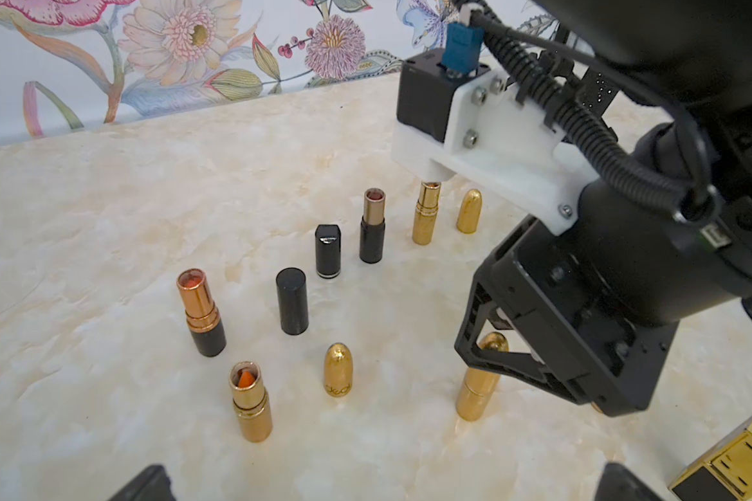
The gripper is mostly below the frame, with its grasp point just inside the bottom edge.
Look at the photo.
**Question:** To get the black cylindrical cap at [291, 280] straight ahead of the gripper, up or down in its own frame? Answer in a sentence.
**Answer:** You'd move down.

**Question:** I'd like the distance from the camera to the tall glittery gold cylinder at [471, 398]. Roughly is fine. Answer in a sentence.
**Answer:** The depth is 266 millimetres.

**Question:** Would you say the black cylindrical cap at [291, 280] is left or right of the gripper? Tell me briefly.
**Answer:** From what I can see, left.

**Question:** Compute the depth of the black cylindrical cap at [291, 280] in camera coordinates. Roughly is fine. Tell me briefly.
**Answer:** 291 millimetres or so.

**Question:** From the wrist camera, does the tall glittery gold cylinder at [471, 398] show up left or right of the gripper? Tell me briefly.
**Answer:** Right!

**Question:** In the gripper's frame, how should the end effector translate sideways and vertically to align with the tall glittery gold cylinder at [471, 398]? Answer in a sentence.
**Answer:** Move 52 millimetres right and 111 millimetres down.

